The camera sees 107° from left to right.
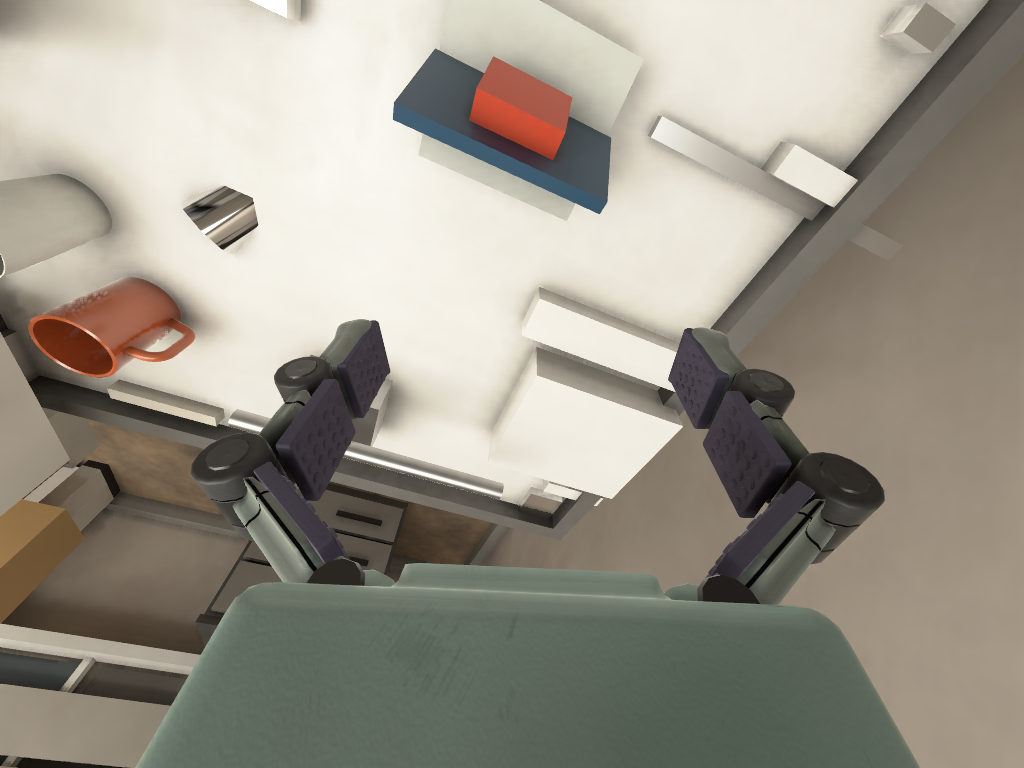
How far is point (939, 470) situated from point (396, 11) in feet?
2.74

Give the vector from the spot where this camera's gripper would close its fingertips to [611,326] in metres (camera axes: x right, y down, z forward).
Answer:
(0.105, -0.052, 0.284)

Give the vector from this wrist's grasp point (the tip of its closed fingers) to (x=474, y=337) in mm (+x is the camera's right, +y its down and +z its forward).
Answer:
(-53, -46, 335)

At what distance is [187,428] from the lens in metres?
0.57

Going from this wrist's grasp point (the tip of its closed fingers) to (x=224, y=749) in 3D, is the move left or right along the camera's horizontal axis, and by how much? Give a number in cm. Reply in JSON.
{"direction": "left", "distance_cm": 3.4}

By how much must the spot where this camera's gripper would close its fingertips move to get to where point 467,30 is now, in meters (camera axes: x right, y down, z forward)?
(-0.038, -0.238, 0.128)

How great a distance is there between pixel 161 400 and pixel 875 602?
1.08m

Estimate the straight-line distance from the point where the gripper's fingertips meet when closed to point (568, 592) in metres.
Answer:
0.10

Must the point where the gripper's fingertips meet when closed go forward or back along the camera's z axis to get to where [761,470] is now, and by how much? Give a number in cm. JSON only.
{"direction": "back", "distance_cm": 5.1}

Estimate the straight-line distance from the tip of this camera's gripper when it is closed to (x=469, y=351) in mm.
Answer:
355

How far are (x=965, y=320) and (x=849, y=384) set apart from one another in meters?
0.17

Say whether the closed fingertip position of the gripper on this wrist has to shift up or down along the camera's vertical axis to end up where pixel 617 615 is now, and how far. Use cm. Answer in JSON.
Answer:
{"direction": "down", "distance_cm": 4.1}

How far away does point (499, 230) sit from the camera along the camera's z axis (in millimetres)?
391

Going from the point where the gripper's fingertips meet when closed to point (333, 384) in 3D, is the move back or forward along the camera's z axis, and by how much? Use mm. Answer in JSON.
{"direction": "back", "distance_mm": 34}

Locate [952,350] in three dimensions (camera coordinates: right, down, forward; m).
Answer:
(0.651, -0.049, 0.557)

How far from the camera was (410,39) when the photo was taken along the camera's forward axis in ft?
0.99

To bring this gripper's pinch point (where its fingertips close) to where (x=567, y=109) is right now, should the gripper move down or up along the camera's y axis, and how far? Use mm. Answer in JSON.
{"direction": "up", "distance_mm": 174}

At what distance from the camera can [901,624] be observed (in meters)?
0.52

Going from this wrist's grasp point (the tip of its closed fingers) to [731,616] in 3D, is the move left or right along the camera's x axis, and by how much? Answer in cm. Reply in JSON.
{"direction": "right", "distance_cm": 2.1}

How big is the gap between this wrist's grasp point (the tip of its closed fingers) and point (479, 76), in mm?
255
